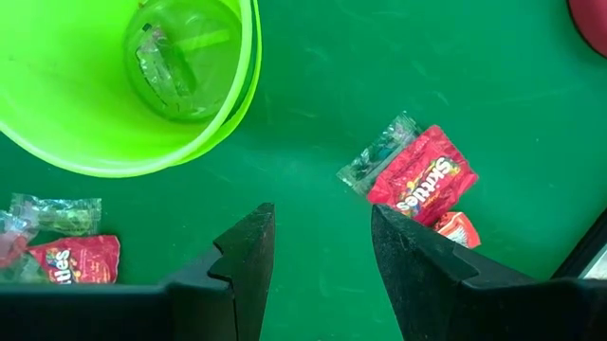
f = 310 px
Work out how the tool tip must move in its own frame to touch the red packet at pixel (77, 260). I need it in mm. Answer in JSON. Use signs: + is right and down and forward. Answer: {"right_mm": -217, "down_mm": 121, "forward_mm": 136}
For the red candy at pixel (422, 183), what's the left/right correction for the gripper? I need it in mm. Answer in JSON. Positive means right. Answer: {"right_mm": 92}
In the approach direction, what's the distance between the fingertips and the red candy at pixel (422, 183)? I need it in mm. Answer in JSON. Answer: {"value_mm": 145}
